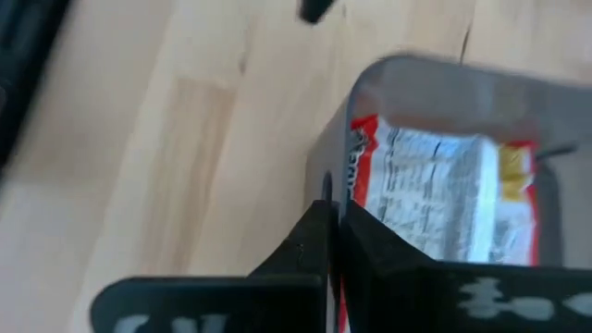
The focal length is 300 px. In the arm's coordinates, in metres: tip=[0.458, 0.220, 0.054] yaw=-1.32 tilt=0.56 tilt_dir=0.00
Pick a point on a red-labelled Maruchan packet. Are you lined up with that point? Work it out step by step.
Red-labelled Maruchan packet: pixel (444, 193)
Where the gripper would land: (298, 219)
Gap right in the image ≈ 0.066 m
Gap up in the image ≈ 0.012 m
Image right, in the arm's axes = (cos(yaw), sin(yaw)) = (cos(-1.32), sin(-1.32)) = (0.248, -0.969)
Image up, in the arm's axes = (-sin(yaw), cos(yaw)) = (0.969, 0.248)
Move = gap right · image right + gap up · image up = 0.066 · (0.248, -0.969) + 0.012 · (0.969, 0.248) = (0.028, -0.061) m
Goal = tip + move = (0.458, 0.220) + (0.028, -0.061) = (0.486, 0.159) m
Length of the move = √(0.028² + (-0.061)²) = 0.067 m
Lined up (within 0.02 m)? 0.067 ≥ 0.02, so no
